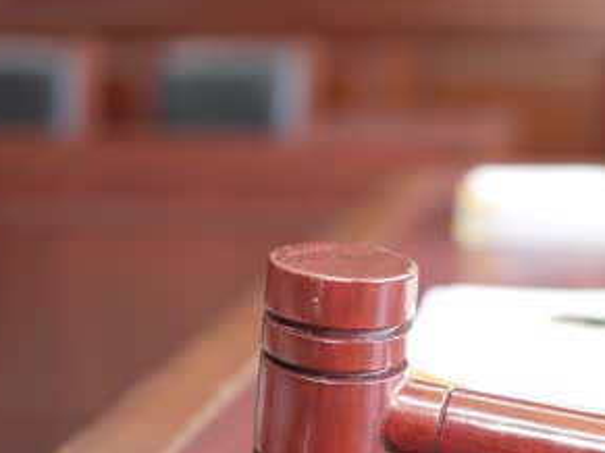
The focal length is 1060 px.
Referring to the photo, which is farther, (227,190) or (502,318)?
(227,190)

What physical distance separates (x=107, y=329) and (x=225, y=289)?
0.22 meters

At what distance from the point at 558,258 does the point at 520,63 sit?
261 cm

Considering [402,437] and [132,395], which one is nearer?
[402,437]

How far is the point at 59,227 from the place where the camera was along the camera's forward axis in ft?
6.14

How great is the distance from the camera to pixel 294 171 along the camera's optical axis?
1.76 meters

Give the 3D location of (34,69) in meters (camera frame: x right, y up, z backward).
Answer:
(-0.63, 0.38, -2.64)

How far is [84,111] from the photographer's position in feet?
8.82

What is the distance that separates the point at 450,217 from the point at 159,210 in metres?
0.92

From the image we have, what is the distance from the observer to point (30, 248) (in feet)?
6.21

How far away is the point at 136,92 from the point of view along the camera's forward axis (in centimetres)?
348

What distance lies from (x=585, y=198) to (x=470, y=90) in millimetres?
2503

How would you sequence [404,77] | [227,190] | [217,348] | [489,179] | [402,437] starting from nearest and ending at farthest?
[402,437] → [217,348] → [489,179] → [227,190] → [404,77]

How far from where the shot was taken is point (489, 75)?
3.34 m

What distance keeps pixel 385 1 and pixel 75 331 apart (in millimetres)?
1852

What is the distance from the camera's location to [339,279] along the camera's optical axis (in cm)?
37

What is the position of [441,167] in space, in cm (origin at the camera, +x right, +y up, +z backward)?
(19, 8, -147)

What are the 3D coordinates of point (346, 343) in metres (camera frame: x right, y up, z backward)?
(0.02, -0.04, -0.38)

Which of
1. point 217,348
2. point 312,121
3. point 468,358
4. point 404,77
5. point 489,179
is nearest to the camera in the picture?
point 468,358

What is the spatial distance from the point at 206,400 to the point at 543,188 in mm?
465

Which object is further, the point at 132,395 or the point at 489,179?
the point at 489,179

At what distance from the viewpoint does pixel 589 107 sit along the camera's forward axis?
10.8 feet

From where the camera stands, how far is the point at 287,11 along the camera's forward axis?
3508 mm
